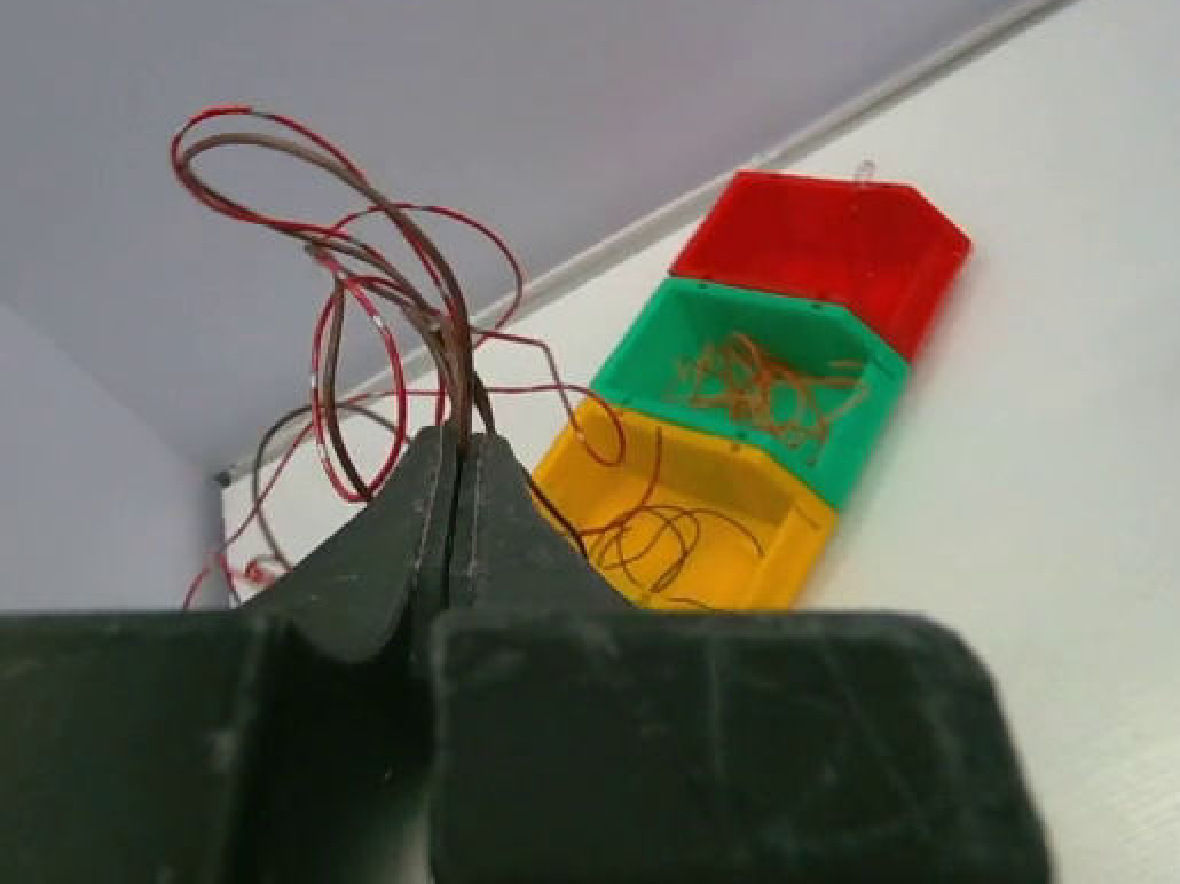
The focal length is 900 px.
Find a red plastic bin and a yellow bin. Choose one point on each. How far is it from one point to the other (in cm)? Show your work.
Red plastic bin: at (869, 248), depth: about 68.4 cm
Yellow bin: at (732, 534), depth: about 59.5 cm
Gap in the image plane: about 23.8 cm
Depth gap = 68.4 - 59.5 = 8.9 cm
Straight-line distance = sqrt(gap in the image plane^2 + depth gap^2) = sqrt(23.8^2 + 8.9^2) = 25.4 cm
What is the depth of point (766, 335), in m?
0.64
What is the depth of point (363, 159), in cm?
74.0
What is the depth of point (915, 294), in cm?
61.3
